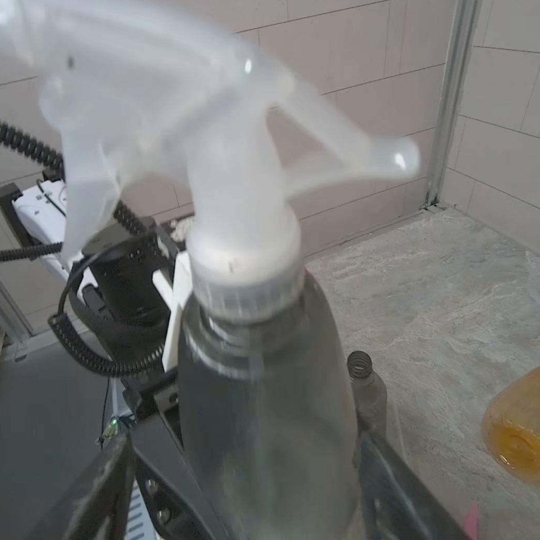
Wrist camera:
How much further along its pointing direction must the tool tip go to reach the level of the grey bottle near x=366, y=382 (cm)? Use a full sentence.
For the fingertips to be even with the grey bottle near x=366, y=382, the arm must advance 23.6 cm.
For the grey bottle near x=366, y=382, what's the left/right correction for the gripper (cm)? Use a full sentence.
In the left-right direction, the grey bottle near x=366, y=382 is displaced from the claw by 13.8 cm right.
